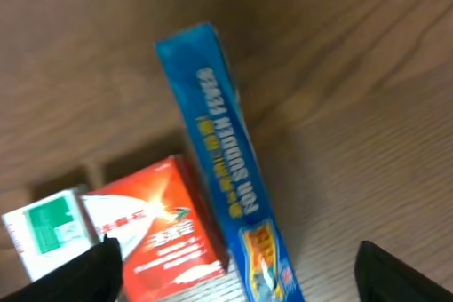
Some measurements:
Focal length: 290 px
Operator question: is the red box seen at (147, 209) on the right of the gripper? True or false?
false

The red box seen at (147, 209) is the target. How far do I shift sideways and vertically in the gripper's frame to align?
5.9 cm to the left; 3.6 cm down

